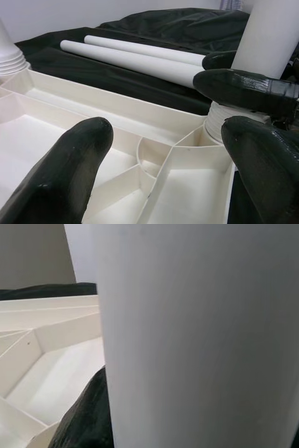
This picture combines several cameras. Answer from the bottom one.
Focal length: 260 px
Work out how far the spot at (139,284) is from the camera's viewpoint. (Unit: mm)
Around 44 mm.
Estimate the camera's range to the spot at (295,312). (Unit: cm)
Around 4.4 cm.
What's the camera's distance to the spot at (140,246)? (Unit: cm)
Around 4.2 cm.
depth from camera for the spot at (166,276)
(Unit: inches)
Around 1.7 in.
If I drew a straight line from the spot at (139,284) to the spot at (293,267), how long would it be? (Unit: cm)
Around 2.5 cm.
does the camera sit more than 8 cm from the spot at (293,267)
No.
